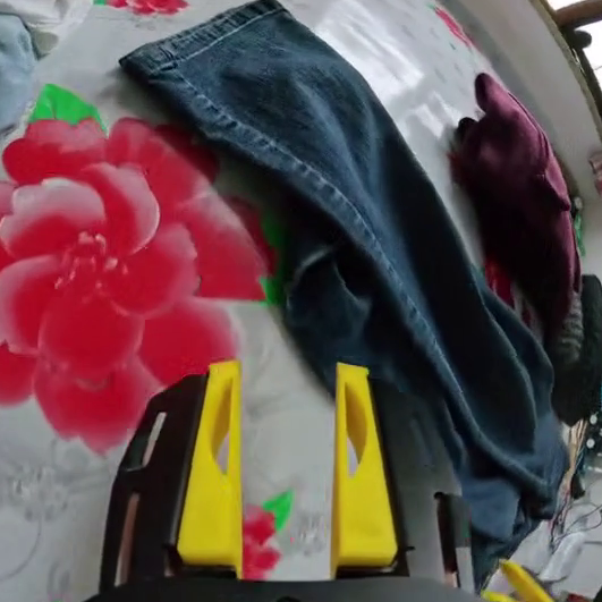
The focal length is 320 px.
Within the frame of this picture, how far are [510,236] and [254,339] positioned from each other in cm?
45.5

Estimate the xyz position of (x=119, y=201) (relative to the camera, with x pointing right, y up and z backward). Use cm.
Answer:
(-10.3, 6.2, -16.5)

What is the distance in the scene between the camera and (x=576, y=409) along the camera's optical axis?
60.6 cm

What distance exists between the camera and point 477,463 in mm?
324

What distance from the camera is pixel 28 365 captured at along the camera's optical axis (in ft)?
0.395

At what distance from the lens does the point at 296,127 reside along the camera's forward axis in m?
0.210

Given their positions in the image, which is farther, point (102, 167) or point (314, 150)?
point (314, 150)

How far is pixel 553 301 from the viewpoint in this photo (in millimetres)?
514

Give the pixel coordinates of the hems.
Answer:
[211,45]

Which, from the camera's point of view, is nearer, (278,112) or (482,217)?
(278,112)

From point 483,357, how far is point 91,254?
361 millimetres

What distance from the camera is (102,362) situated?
0.142 meters

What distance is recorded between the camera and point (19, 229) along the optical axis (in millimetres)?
129

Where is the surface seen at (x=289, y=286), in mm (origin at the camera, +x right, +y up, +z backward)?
(-7, 10, -212)

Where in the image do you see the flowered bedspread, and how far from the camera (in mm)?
(30, 446), 110 mm

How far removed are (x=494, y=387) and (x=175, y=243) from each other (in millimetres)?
358

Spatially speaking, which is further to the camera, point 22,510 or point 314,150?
point 314,150

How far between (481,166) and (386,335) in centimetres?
32.7

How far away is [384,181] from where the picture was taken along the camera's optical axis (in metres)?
0.274
